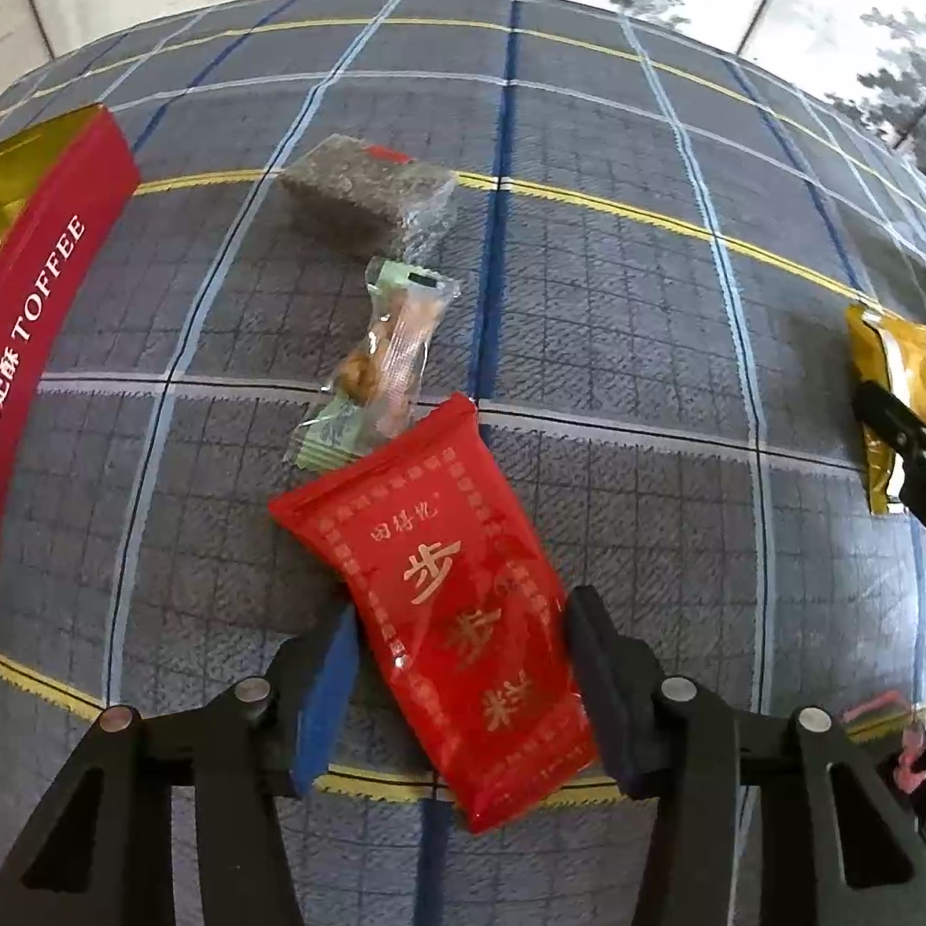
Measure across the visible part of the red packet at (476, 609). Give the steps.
Real size ≈ 5.0 cm
Opposite edges: (379, 666), (552, 566)
Size in the image = √((552 − 379)² + (666 − 566)²) = 200 px
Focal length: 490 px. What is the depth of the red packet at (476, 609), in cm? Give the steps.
Distance from the camera = focal length × real size / size in the image = 490 × 5.0 / 200 = 12.2 cm
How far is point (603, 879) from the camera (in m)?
0.103
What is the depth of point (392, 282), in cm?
14.5
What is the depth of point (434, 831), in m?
0.106
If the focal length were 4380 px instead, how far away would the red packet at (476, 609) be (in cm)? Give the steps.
Distance from the camera = focal length × real size / size in the image = 4380 × 5.0 / 200 = 109.5 cm
